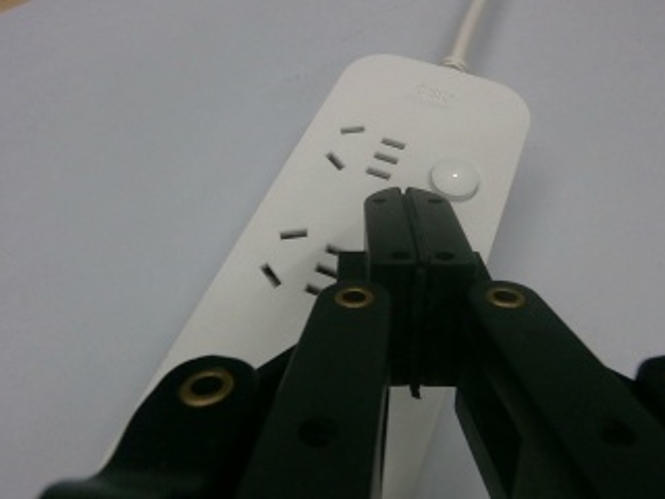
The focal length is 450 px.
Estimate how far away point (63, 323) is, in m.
0.15
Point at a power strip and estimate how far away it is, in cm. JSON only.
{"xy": [418, 125], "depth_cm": 15.3}
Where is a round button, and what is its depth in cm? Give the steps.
Location: (454, 173)
Endpoints: (431, 179), (479, 179)
Apparent size = 479 − 431 = 48 px
Physical size ≈ 1.5 cm
Distance from the camera = focal length × physical size / apparent size = 450 × 1.5 / 48 = 14.1 cm
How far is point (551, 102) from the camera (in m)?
0.20
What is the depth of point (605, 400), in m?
0.05
